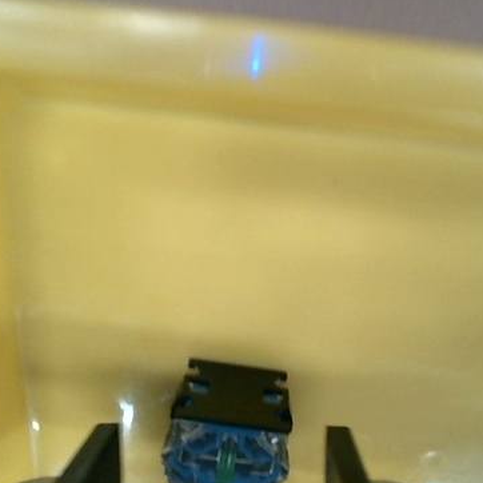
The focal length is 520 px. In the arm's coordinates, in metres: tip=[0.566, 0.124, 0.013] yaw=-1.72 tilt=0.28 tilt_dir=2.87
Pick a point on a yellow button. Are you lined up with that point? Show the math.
Yellow button: pixel (226, 455)
Spot straight below the gripper: (226, 451)
Gap right in the image ≈ 0.001 m
Gap up in the image ≈ 0.011 m
Image right, in the arm's axes = (cos(yaw), sin(yaw)) = (cos(-1.72), sin(-1.72)) = (-0.149, -0.989)
Image up, in the arm's axes = (-sin(yaw), cos(yaw)) = (0.989, -0.149)
Move = gap right * image right + gap up * image up = 0.001 * (-0.149, -0.989) + 0.011 * (0.989, -0.149) = (0.011, -0.003) m
Target = tip + move = (0.566, 0.124) + (0.011, -0.003) = (0.577, 0.121) m
Length of the move = sqrt(0.011^2 + (-0.003)^2) = 0.011 m
Lined up (within 0.02 m)? 0.011 < 0.02, so yes
